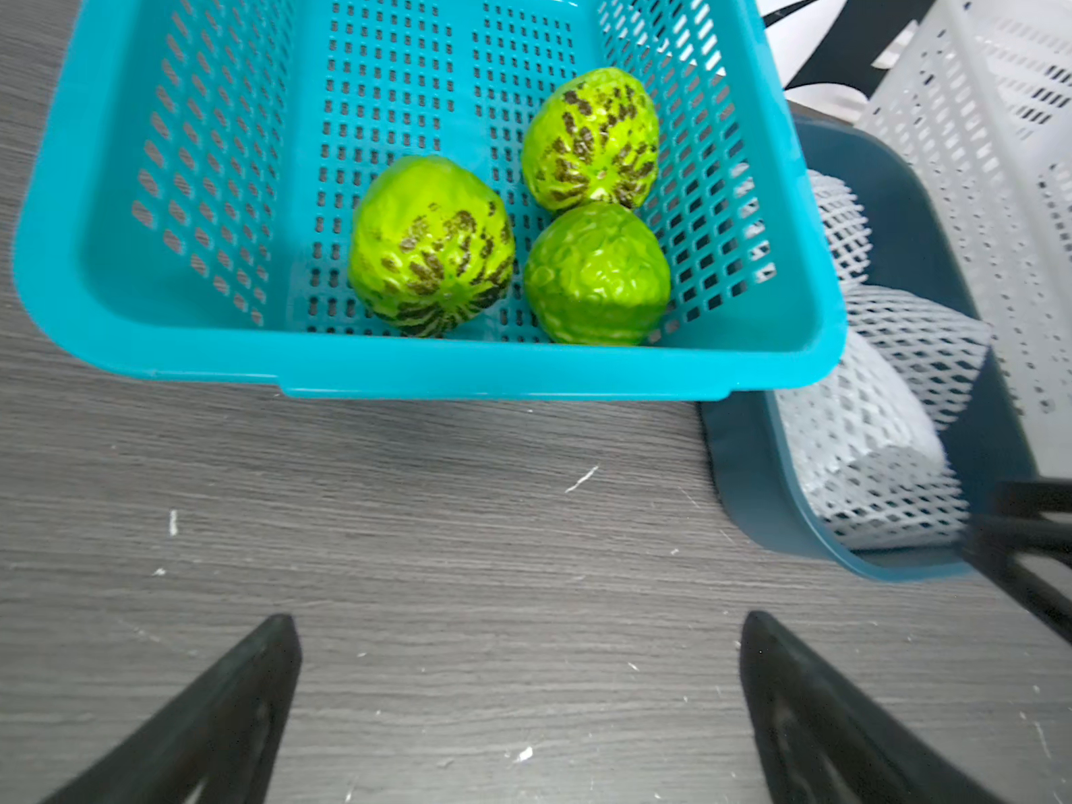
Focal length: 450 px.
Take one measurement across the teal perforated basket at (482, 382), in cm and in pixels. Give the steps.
True size ≈ 26.2 cm
Opposite edges: (25, 198), (812, 198)
Size in pixels = 812 − 25 = 787 px
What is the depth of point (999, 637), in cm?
27.7
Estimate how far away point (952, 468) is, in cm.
25.5
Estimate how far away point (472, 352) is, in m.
0.132
